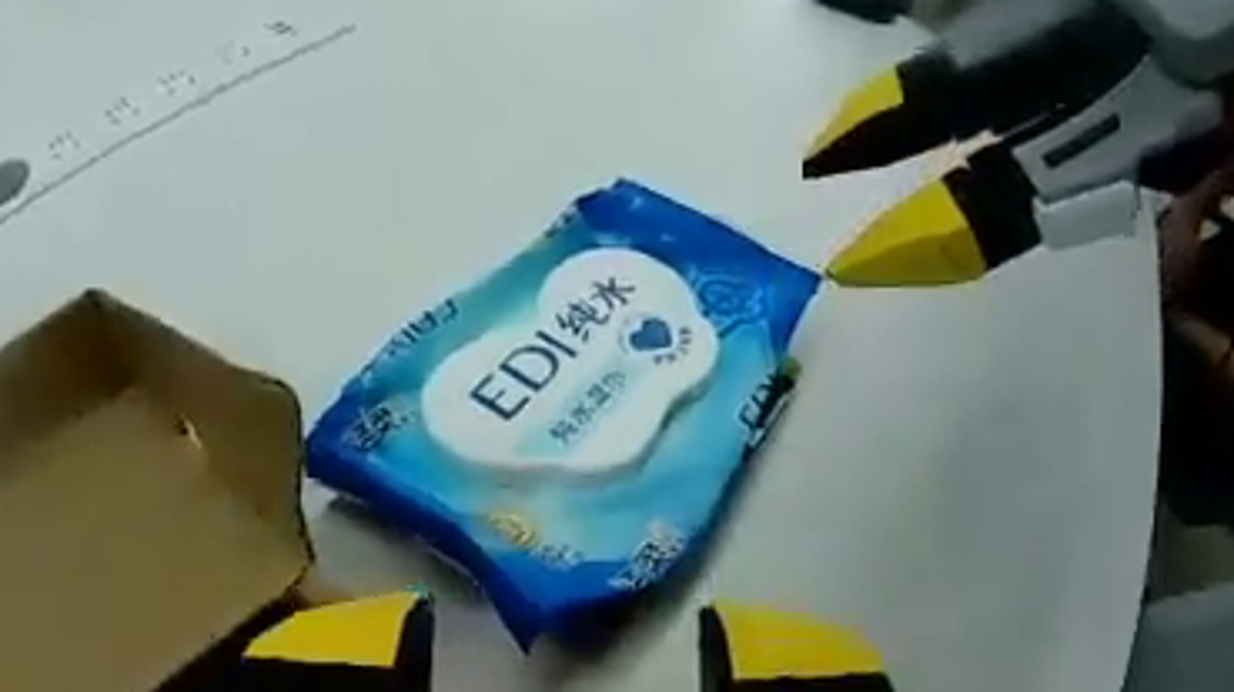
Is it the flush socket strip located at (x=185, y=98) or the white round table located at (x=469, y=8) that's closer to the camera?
flush socket strip

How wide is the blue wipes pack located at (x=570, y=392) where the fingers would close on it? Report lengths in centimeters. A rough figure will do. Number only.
12

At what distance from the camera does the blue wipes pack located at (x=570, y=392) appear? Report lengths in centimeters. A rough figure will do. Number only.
22

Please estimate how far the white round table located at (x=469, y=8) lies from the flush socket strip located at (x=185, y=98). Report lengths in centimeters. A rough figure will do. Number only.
21

